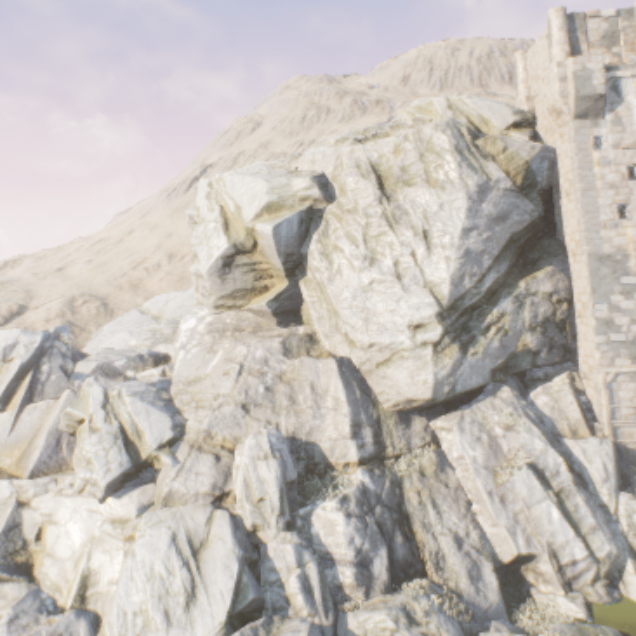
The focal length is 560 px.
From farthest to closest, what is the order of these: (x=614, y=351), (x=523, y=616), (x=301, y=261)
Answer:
(x=301, y=261), (x=614, y=351), (x=523, y=616)

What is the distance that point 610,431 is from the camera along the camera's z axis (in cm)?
2723

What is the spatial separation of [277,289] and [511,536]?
1591cm

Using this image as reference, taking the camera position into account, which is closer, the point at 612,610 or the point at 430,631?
the point at 430,631

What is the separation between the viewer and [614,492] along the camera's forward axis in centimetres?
2579

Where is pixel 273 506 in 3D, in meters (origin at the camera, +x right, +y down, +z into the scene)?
(-1.87, 7.32, 23.03)

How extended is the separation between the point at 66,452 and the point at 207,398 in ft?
22.4

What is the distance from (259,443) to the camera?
79.5 ft

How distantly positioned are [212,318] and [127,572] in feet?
46.7

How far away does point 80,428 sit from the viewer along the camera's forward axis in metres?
26.2

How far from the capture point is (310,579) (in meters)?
21.7

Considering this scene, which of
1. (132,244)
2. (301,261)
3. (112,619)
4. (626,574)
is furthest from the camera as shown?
(132,244)

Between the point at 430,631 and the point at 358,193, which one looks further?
the point at 358,193

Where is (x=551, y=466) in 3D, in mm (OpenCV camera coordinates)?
(9822, 6125, 25497)

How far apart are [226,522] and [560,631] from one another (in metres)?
12.2

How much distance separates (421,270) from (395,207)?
12.2 ft

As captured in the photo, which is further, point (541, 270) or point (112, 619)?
point (541, 270)

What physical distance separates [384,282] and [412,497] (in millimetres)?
9685

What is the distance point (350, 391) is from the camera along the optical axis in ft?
89.3

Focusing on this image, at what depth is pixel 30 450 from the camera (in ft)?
84.2

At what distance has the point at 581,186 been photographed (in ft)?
88.4

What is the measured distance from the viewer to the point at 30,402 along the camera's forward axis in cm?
2775

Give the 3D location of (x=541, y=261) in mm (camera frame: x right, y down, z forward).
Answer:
(11224, -3053, 29092)
